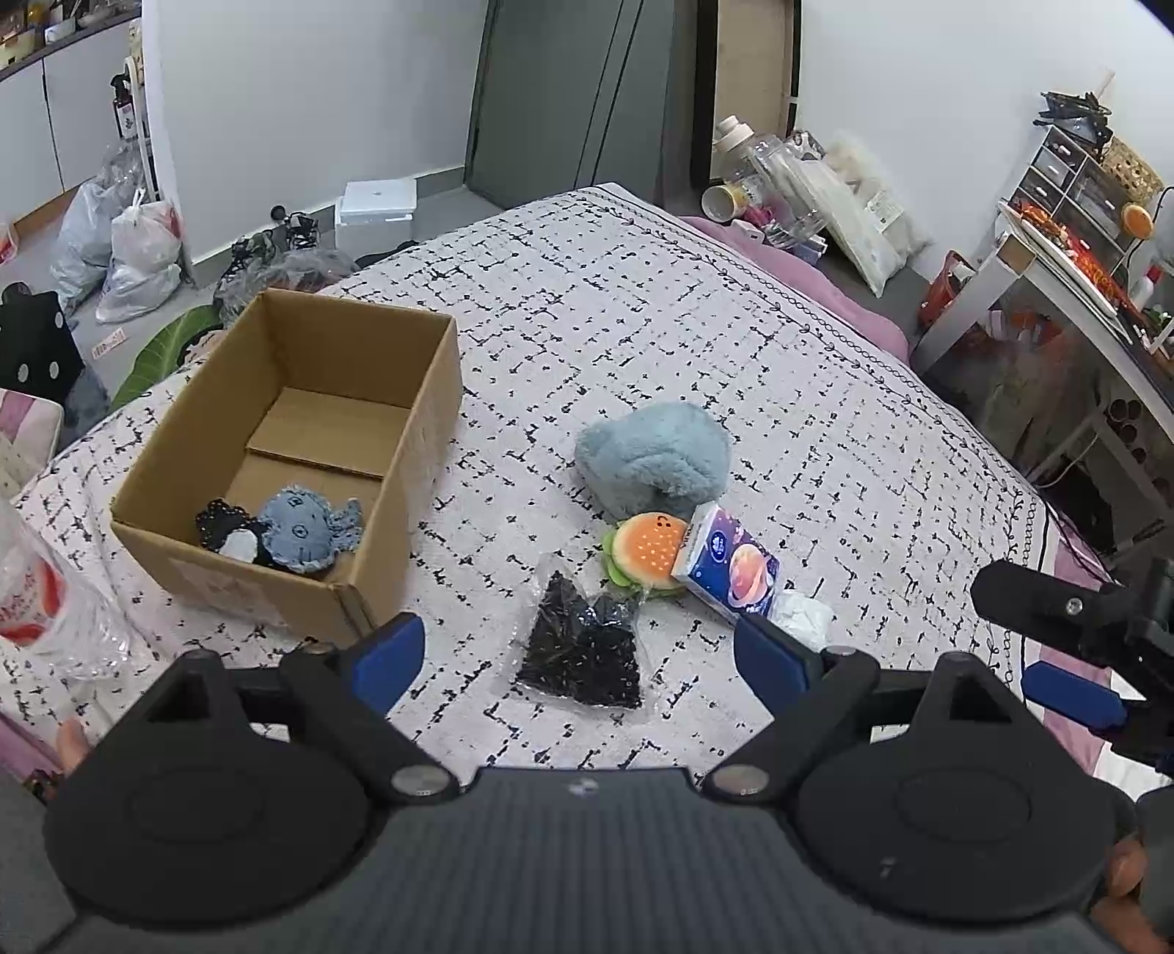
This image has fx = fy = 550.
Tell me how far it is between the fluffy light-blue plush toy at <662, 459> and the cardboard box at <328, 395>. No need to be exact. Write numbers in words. twenty-six centimetres
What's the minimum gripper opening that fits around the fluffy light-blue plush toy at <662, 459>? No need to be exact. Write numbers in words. seven centimetres
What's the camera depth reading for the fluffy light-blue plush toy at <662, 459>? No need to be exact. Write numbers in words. thirty-two centimetres
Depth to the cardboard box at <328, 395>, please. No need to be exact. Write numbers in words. thirty-eight centimetres
